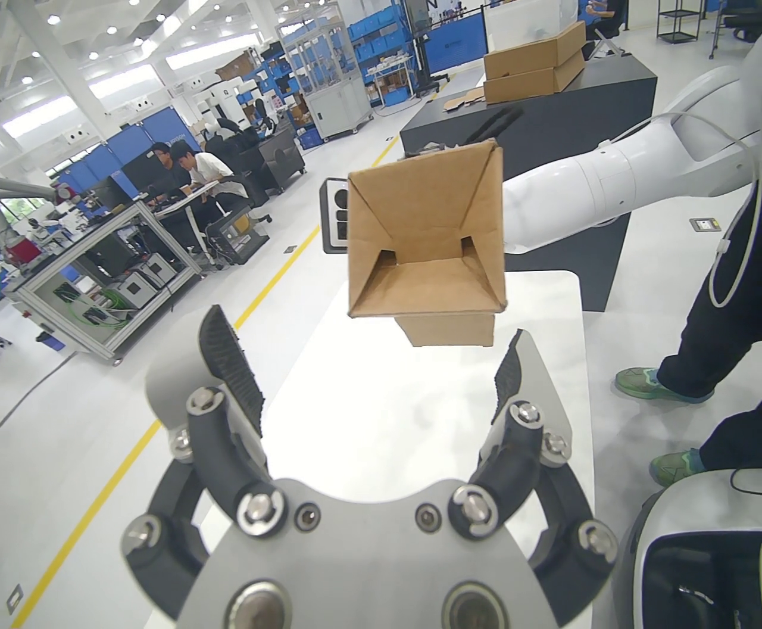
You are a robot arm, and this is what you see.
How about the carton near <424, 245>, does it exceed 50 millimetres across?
yes
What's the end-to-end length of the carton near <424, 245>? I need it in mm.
Probably 123 millimetres.
